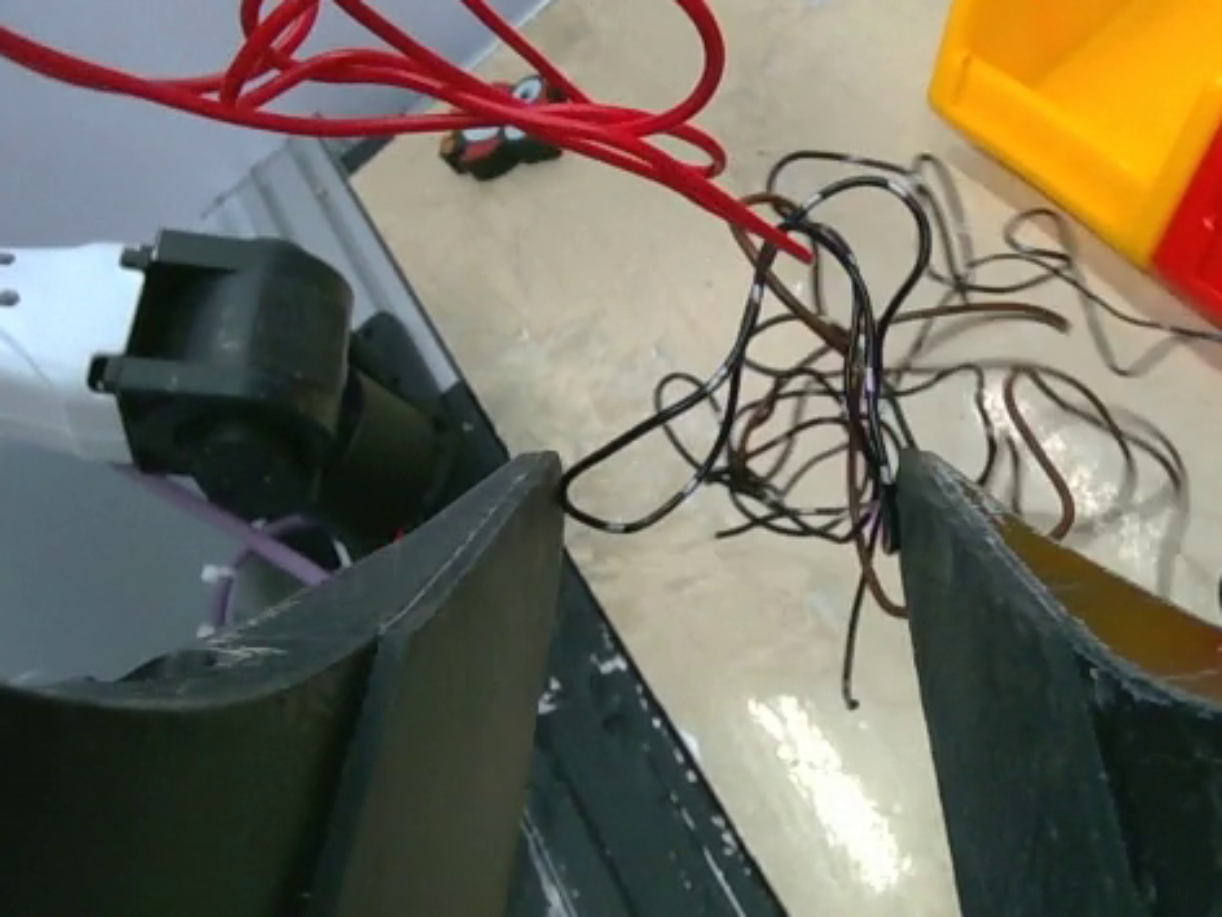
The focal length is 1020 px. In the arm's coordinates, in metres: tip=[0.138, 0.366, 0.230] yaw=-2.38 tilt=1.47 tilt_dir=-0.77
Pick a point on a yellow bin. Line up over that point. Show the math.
Yellow bin: pixel (1124, 1)
Spot straight below the gripper: (1013, 760)
Gap right in the image ≈ 0.094 m
Gap up in the image ≈ 0.287 m
Image right, in the arm's axes = (cos(yaw), sin(yaw)) = (cos(-2.38), sin(-2.38)) = (-0.724, -0.690)
Image up, in the arm's axes = (-sin(yaw), cos(yaw)) = (0.690, -0.724)
Move = gap right · image right + gap up · image up = 0.094 · (-0.724, -0.690) + 0.287 · (0.690, -0.724) = (0.130, -0.273) m
Target = tip + move = (0.138, 0.366) + (0.130, -0.273) = (0.268, 0.093) m
Length of the move = √(0.130² + (-0.273)²) = 0.302 m
Already lined up (within 0.02 m)? 0.302 ≥ 0.02, so no
